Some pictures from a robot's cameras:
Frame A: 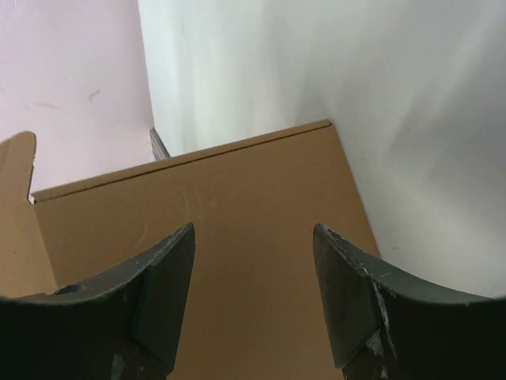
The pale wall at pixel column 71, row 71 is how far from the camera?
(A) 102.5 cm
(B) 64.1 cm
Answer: (B)
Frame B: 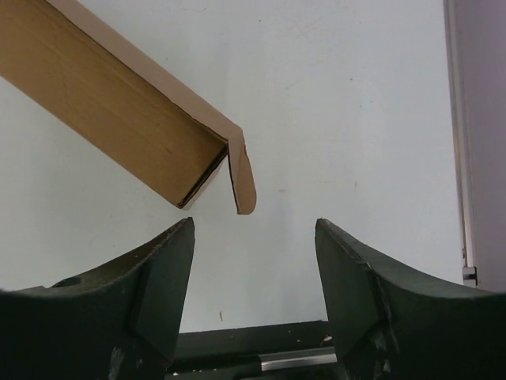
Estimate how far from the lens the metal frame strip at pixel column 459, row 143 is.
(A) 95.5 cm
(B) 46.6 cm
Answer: (B)
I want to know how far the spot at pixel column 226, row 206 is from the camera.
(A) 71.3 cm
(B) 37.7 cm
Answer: (B)
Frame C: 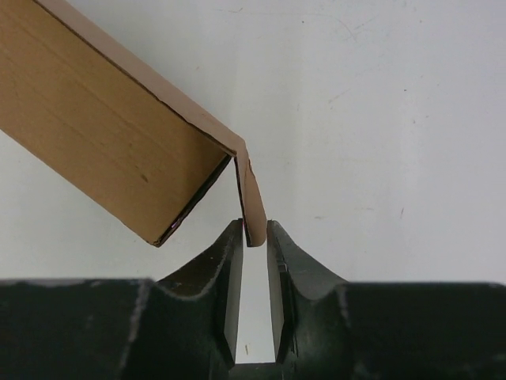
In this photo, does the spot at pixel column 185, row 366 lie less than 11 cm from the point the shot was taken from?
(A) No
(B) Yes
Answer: (B)
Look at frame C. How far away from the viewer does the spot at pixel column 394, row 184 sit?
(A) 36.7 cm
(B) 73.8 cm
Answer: (A)
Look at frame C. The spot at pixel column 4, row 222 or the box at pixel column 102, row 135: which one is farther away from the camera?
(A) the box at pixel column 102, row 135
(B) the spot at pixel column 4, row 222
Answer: (B)
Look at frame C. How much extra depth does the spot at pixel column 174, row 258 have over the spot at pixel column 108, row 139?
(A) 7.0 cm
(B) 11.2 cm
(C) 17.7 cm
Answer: (C)
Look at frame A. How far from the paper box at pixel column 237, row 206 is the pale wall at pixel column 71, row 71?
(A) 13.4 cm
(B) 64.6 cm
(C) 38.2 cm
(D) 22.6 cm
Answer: (B)
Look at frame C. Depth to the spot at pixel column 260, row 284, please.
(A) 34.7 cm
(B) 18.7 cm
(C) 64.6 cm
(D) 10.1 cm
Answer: (A)
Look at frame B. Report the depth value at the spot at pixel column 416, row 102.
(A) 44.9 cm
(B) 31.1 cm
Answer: (A)
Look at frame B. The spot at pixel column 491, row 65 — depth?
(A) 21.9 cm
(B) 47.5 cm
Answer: (B)
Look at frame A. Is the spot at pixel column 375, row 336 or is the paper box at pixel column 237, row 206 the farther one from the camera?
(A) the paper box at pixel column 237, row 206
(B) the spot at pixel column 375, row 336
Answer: (A)
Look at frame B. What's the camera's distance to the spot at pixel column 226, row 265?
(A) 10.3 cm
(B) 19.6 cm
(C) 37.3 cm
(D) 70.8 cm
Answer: (C)
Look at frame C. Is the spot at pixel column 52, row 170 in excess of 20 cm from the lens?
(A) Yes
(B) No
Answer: (A)
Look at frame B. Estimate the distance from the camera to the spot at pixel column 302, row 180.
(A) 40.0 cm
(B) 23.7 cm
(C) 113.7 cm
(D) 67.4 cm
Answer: (A)
